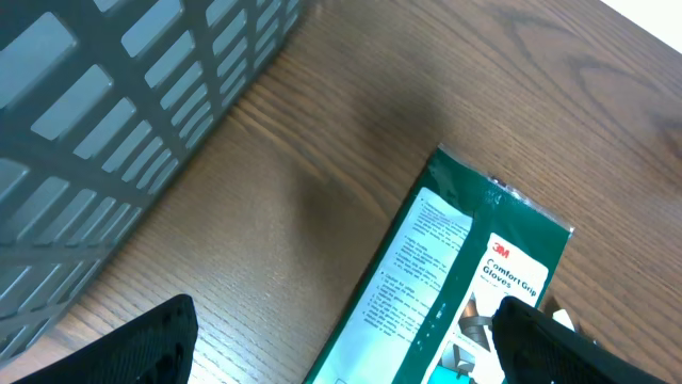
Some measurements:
[request] From the middle of the image, which direction, right or left, should a sideways sweep go so that it meets the grey basket at (129,70) on its way to the border?
[reply] Left.
[request] Would pulling the grey basket at (129,70) to the right bring it closer to the centre of the photo?
[reply] Yes.
